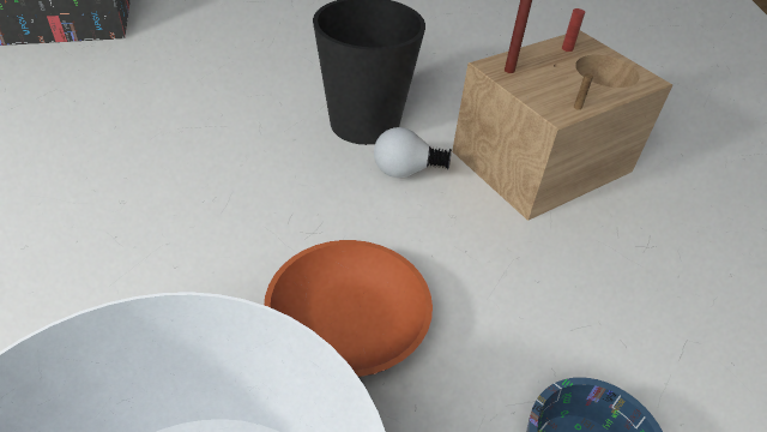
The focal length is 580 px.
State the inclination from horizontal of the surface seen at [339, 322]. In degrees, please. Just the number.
0

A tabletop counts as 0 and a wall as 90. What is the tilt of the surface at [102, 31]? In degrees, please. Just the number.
90

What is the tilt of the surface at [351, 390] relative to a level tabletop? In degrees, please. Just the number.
90

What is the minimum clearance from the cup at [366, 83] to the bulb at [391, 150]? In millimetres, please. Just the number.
13

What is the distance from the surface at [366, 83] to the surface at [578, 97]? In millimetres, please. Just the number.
123

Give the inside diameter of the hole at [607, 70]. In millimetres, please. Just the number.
38

